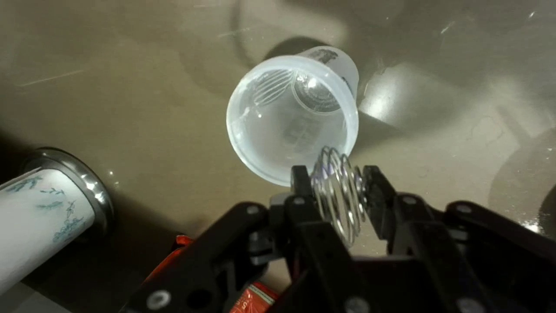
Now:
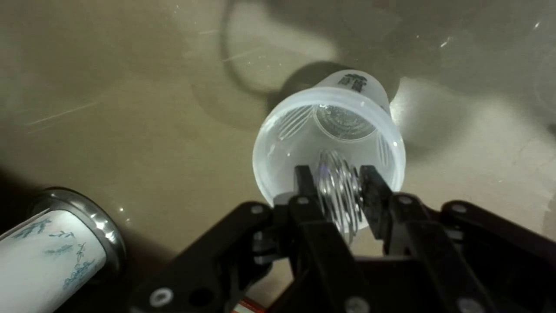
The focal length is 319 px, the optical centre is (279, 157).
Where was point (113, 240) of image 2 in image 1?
[101, 200]
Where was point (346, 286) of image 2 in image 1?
on the gripper
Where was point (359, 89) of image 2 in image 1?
[326, 62]
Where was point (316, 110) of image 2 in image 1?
[294, 82]
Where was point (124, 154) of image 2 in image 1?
[114, 118]
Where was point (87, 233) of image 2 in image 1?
[77, 192]
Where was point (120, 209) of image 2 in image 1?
[110, 173]
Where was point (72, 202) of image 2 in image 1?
[63, 162]
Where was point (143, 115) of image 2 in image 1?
[133, 80]
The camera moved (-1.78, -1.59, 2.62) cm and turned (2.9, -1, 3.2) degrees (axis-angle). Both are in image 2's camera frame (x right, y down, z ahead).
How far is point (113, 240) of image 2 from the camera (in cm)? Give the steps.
Same point in image 1: (101, 200)
Lens distortion: small
With the camera's turn undone = (101, 200) rotated by (-2.9, 1, -3.2) degrees = (110, 226)
Parallax in y = 226 − 240 = -14 px
Pixels from centre = 226 − 157 = 69 px
Depth = (focal length × move down − pixels from centre × move ahead) / parallax = (319 × (-1.59) − 69 × 2.62) / (-14) = (-507.21 − 180.78) / (-14) = -687.99 / (-14) = 49.1 cm
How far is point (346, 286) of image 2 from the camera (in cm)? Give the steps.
Same point in image 1: it moves with the camera, so can't triangulate
Depth by eye ≈ 7.4 cm
